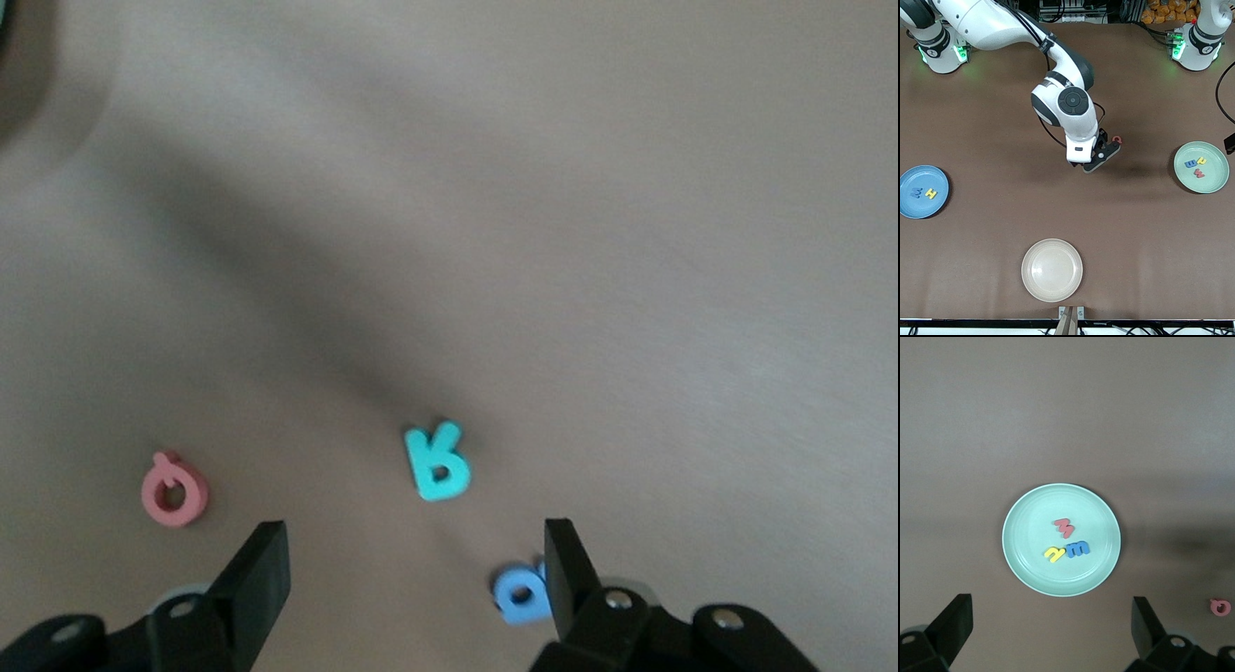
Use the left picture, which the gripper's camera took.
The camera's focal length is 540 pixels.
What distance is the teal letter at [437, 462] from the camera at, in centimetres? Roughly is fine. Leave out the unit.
26
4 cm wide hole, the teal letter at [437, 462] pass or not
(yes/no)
Yes.
